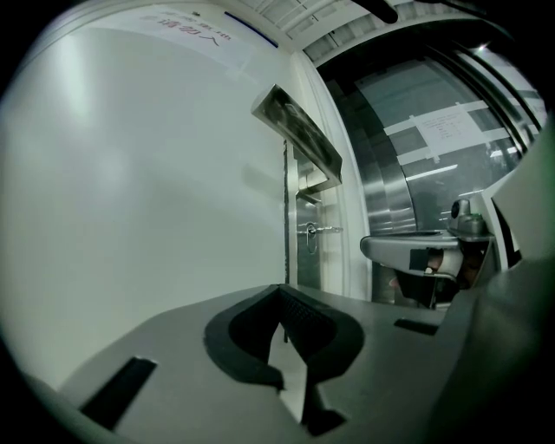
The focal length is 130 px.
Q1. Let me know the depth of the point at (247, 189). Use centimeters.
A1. 12.3 centimeters

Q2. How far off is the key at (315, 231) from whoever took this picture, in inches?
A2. 6.6 inches

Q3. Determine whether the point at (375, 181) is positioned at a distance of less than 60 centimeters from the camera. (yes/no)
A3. Yes

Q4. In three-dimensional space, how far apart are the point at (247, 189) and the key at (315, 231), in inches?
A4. 4.0 inches

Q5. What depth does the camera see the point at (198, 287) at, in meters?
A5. 0.079 meters

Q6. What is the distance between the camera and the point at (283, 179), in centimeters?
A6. 16.2 centimeters

